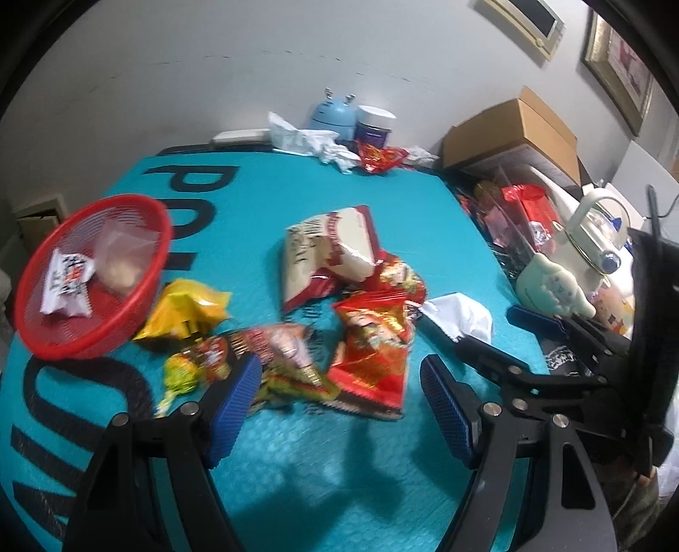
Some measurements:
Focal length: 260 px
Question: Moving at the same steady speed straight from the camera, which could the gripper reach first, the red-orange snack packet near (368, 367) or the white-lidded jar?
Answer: the red-orange snack packet

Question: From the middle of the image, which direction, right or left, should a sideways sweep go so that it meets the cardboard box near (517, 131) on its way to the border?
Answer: right

